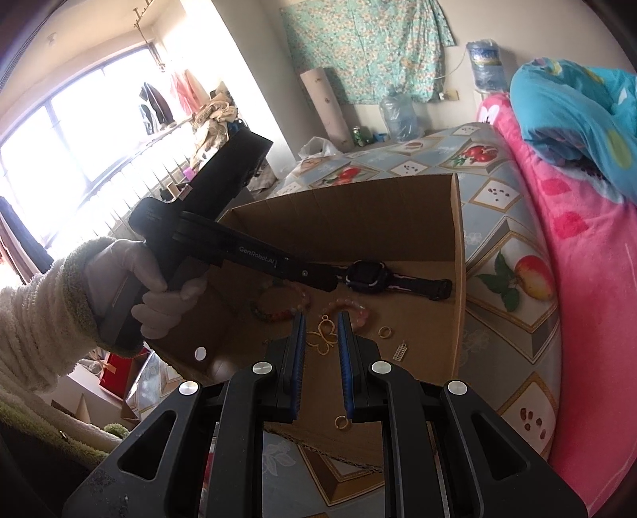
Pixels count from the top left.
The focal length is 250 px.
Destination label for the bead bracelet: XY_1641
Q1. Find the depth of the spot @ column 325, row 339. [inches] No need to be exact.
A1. roughly 10 inches

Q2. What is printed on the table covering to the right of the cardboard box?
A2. Fruit pictures in diamond-shaped frames

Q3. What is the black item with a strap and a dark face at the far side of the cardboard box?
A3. It is a wristwatch.

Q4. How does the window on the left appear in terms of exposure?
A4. The window appears very bright and overexposed.

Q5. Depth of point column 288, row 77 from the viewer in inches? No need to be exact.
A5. roughly 62 inches

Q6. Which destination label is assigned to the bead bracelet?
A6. The destination label assigned to the bead bracelet is XY_1641.

